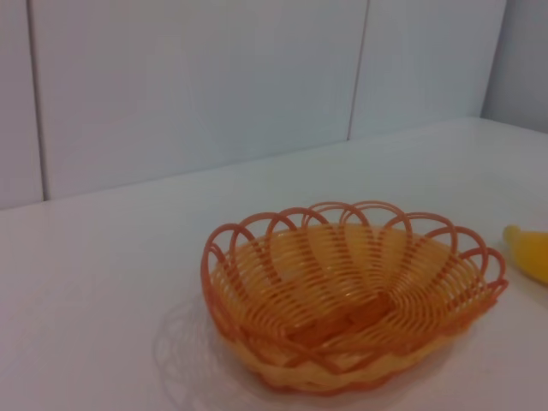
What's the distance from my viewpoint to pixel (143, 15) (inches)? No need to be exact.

17

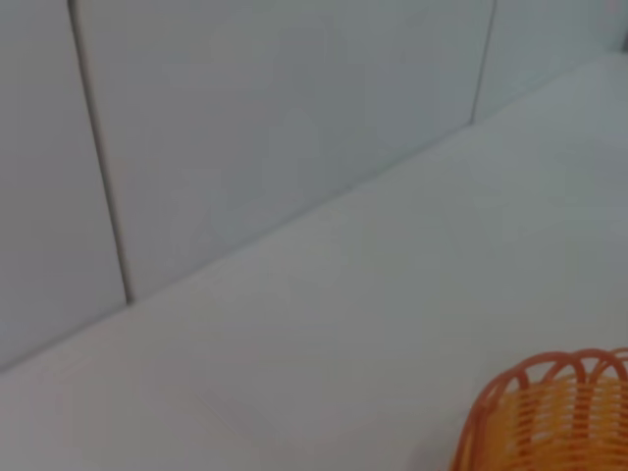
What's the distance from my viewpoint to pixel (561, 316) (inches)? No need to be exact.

15

